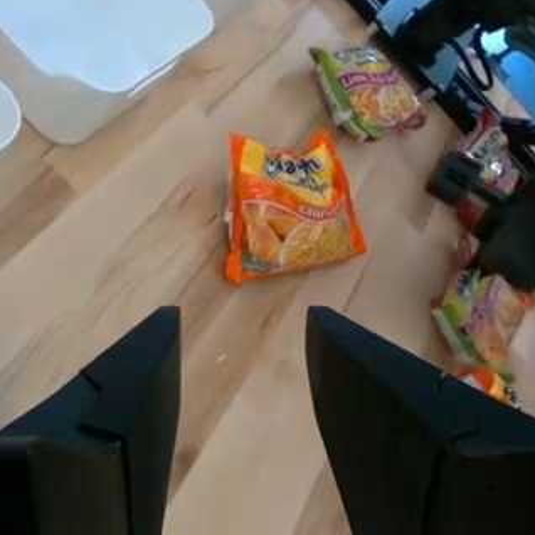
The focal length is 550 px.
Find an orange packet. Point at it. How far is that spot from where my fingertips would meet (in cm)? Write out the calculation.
Where the fingertips would meet: pixel (244, 333), depth ≈ 11.0 cm
Orange packet: pixel (291, 216), depth ≈ 42.3 cm
Forward = object depth - fingertip depth = 42.3 - 11.0 = 31.3 cm
Right of the fingertips ≈ 6.6 cm
Down from the fingertips ≈ -3.6 cm
Straight-line distance = sqrt(forward^2 + right^2 + down^2) = sqrt(31.3^2 + 6.6^2 + (-3.6)^2) = 32.2 cm
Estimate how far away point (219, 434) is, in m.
0.370
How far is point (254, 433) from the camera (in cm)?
38.4
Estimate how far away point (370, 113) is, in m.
0.544
